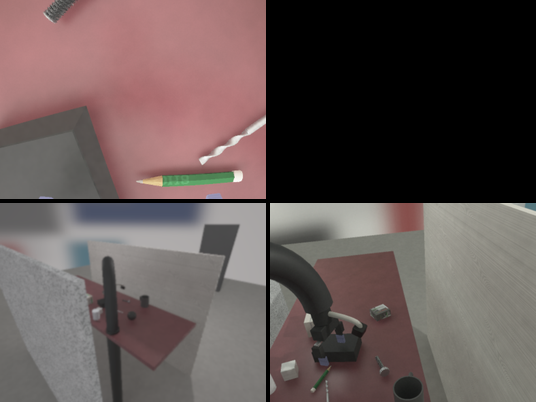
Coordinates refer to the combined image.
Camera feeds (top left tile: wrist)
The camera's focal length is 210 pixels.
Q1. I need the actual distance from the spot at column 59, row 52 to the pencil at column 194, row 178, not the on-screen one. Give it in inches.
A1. 5.8 inches

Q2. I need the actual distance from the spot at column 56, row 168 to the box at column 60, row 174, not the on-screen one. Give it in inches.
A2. 0.2 inches

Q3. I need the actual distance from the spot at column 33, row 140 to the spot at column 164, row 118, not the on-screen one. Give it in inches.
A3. 3.7 inches

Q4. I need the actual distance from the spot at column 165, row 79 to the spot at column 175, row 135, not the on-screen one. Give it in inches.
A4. 1.8 inches

